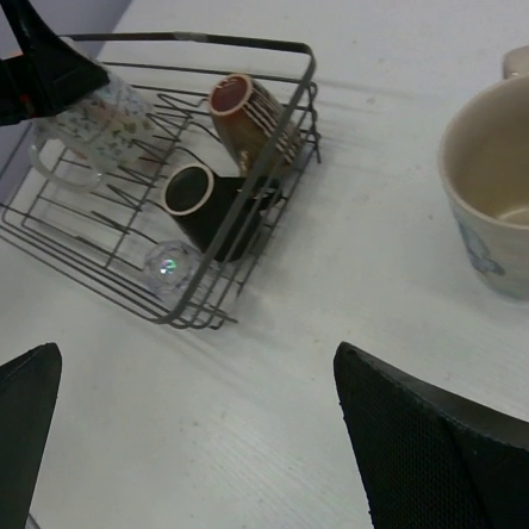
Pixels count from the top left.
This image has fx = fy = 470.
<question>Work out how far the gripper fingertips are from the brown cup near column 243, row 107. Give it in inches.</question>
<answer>~11.0 in.</answer>
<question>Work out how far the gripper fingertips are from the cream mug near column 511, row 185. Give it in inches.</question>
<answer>~11.0 in.</answer>
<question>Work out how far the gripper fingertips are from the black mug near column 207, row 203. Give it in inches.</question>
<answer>~9.3 in.</answer>
